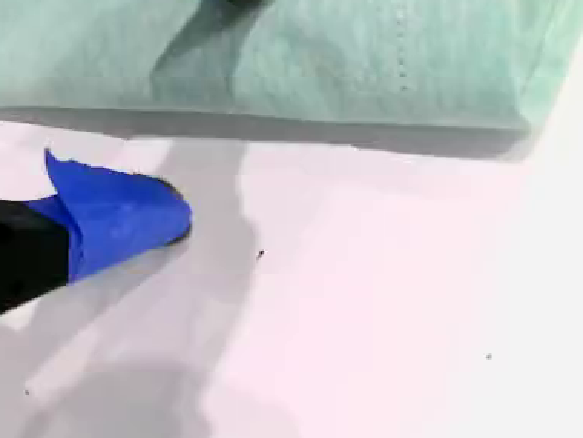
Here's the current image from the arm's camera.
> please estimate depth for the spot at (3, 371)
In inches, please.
6.3 inches
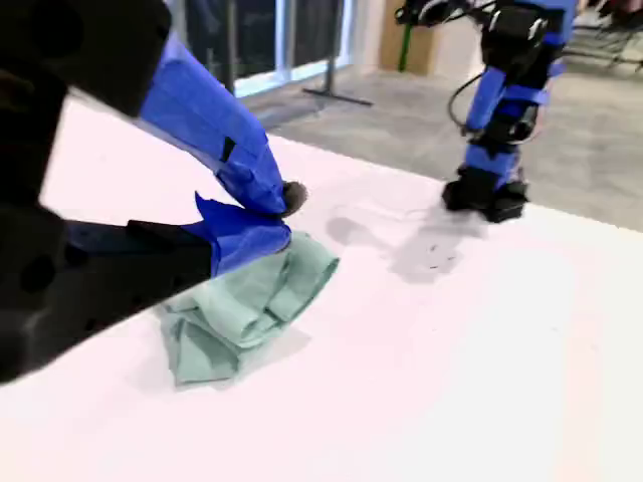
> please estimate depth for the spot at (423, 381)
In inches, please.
9.8 inches
